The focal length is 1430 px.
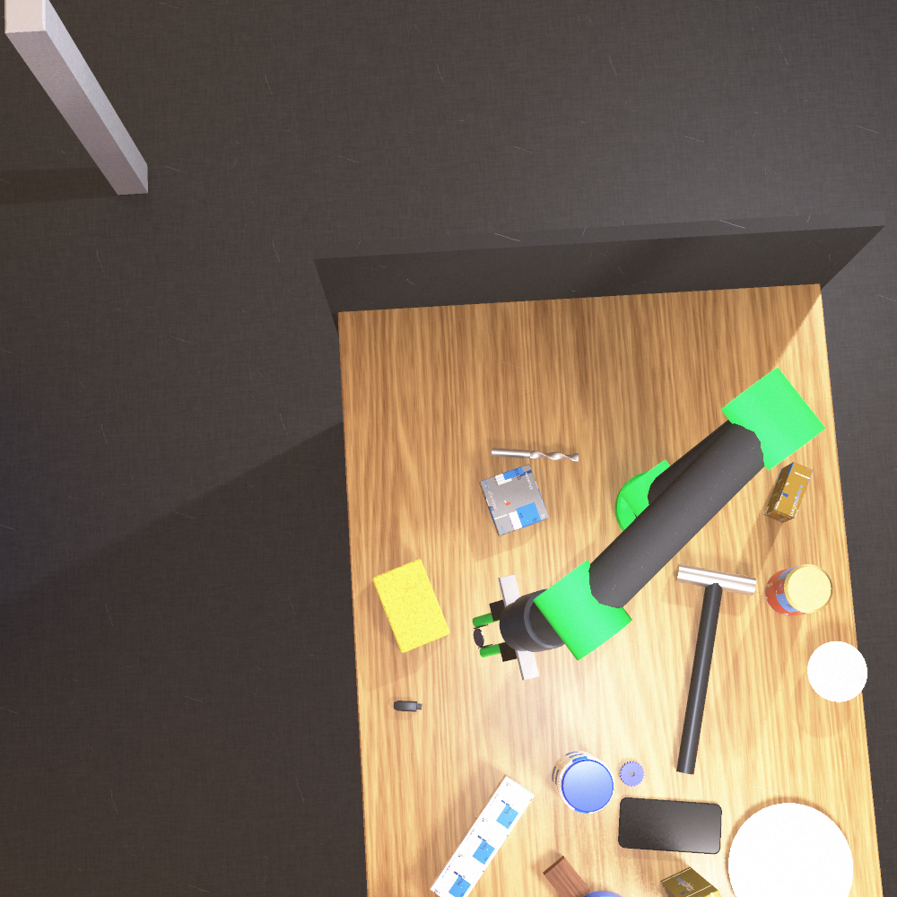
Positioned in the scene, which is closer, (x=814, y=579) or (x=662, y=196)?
(x=814, y=579)

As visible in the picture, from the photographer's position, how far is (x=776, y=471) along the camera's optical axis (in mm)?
2071

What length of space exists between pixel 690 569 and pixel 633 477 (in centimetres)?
15.2

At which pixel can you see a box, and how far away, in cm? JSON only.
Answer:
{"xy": [788, 492], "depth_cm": 199.4}

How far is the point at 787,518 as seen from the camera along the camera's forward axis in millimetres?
2012

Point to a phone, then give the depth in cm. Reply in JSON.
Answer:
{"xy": [670, 825], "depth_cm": 198.9}

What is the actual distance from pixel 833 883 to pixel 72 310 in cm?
193.2

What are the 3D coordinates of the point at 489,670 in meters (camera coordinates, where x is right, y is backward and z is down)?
(0.058, -2.028, 0.315)

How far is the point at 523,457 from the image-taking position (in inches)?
81.24

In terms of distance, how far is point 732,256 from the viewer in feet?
6.356

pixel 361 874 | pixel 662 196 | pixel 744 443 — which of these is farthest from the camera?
pixel 662 196

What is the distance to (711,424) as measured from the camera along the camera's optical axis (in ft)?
6.828

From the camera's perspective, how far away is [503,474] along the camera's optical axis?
2.041m

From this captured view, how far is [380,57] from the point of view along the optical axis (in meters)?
3.136

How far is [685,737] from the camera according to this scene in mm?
1993

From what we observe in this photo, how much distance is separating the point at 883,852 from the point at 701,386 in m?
1.312

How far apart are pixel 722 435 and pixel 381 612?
64.4 cm

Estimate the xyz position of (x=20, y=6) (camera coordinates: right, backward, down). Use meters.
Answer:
(-0.686, -2.294, -0.708)

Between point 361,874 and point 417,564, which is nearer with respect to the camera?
point 417,564
